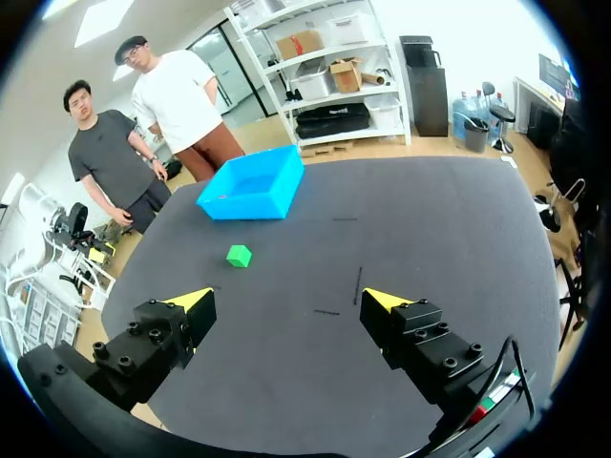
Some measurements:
<question>Estimate how far from the lens the box at column 242, row 206 is. Report lengths in metres.</question>
<answer>0.405</answer>
<question>Estimate how far from the lens the cube at column 239, row 255 is. Report lengths in metres.</question>
<answer>0.348</answer>
<question>Estimate how far from the lens the spot at pixel column 288, row 279 is. Report lengths in metres.</question>
<answer>0.313</answer>
<question>Estimate how far from the lens the spot at pixel column 318, row 69 is. Report lengths in metres.</question>
<answer>1.279</answer>
<question>Estimate how far from the lens the spot at pixel column 225, row 87 is. Report lengths in metres.</question>
<answer>3.074</answer>
<question>Estimate how far from the lens the spot at pixel column 244, row 357 is. Report lengths in metres.</question>
<answer>0.245</answer>
